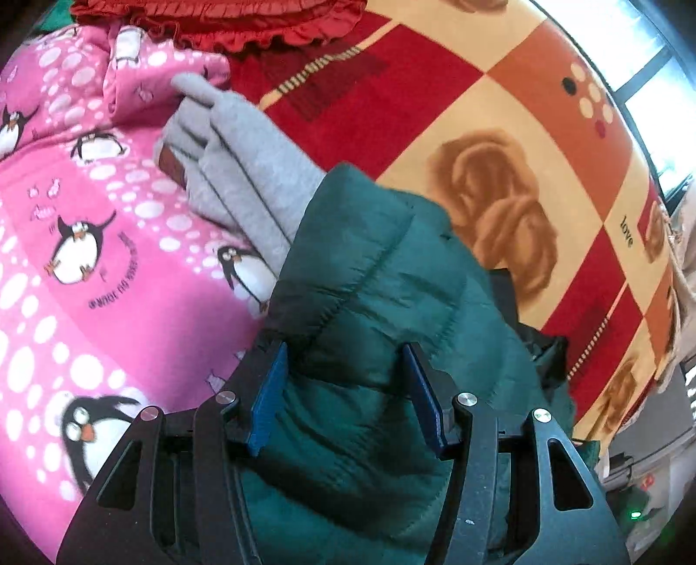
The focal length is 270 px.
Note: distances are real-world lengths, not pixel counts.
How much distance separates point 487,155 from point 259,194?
0.231 meters

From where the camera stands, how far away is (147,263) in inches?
4.86

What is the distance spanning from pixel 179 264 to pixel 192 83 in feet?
0.491

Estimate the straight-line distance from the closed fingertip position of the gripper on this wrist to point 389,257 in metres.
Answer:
0.055

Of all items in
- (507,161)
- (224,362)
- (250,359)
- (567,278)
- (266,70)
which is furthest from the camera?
(567,278)

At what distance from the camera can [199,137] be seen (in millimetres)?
155

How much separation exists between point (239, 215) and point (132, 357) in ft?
0.361

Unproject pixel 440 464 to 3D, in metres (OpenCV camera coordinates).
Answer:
(0.043, 0.080, 0.095)

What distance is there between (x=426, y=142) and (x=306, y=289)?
202 millimetres

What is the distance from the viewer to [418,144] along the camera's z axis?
0.231 m

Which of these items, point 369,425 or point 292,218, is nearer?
point 369,425

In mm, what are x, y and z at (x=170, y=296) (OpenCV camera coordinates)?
(-93, 6, 122)

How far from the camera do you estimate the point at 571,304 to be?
0.267 meters

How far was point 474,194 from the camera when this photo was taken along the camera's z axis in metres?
0.240

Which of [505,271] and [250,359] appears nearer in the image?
[250,359]

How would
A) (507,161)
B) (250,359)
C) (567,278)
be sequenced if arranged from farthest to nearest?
(567,278) → (507,161) → (250,359)

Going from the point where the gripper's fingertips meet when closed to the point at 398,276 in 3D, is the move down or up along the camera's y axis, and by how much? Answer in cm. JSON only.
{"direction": "up", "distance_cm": 3.9}

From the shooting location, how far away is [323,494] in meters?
0.090

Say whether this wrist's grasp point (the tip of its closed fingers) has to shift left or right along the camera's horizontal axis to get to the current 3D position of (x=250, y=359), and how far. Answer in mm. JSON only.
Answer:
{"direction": "left", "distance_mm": 36}

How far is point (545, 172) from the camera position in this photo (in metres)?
0.231

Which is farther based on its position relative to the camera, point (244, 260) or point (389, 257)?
point (244, 260)

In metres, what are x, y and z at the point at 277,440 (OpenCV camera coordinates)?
(-0.029, 0.067, 0.099)

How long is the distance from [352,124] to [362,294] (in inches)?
7.39

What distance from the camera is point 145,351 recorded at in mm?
95

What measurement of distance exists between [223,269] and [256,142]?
8.6cm

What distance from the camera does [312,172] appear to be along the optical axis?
18.6 centimetres

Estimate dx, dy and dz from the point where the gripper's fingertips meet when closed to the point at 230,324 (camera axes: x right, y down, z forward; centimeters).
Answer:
(-6.2, -1.3, 0.7)
